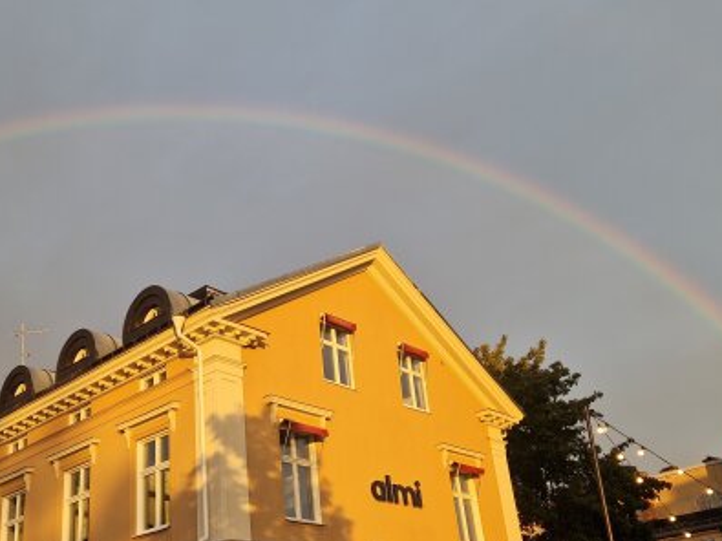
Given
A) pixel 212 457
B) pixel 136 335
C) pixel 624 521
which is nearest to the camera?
pixel 212 457

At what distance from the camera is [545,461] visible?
3244 cm

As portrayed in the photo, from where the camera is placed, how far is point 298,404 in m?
20.3

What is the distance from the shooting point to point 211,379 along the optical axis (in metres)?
18.7

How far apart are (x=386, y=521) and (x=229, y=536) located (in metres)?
5.74

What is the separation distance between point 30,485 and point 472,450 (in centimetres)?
1383

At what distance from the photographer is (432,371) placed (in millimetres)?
26434

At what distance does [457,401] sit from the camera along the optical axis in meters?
27.1

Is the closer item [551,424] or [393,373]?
[393,373]

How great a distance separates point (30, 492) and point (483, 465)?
14241mm

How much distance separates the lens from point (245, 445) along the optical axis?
60.4 ft

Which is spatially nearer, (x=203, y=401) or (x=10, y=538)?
(x=203, y=401)

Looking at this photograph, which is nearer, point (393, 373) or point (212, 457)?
point (212, 457)

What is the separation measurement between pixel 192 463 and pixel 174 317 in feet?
11.6

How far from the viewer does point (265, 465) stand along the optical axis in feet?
61.6

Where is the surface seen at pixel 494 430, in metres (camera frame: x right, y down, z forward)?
(4.51, 5.53, 27.99)

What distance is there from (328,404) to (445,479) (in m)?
5.39

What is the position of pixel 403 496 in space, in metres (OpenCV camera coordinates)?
(1.16, 6.32, 22.39)

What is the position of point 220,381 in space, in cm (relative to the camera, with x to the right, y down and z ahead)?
(-330, 262, 1864)

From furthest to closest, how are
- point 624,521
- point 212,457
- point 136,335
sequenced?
point 624,521 → point 136,335 → point 212,457

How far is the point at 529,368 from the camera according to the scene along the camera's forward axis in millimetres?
34343

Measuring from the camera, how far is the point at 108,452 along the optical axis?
20.6 m

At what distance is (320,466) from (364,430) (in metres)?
2.39
